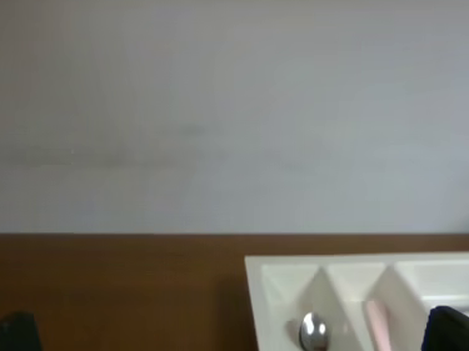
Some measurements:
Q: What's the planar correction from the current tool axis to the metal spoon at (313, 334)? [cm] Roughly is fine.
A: right: 8 centimeters, down: 24 centimeters
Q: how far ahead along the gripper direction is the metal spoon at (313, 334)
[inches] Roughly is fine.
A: 9 inches
